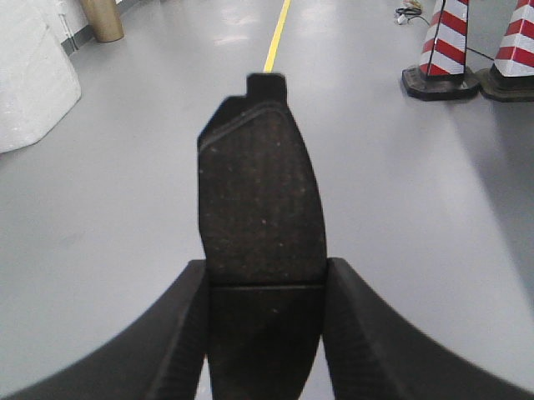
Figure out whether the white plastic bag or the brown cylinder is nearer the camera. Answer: The white plastic bag.
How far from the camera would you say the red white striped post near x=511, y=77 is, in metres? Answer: Approx. 2.129 m.
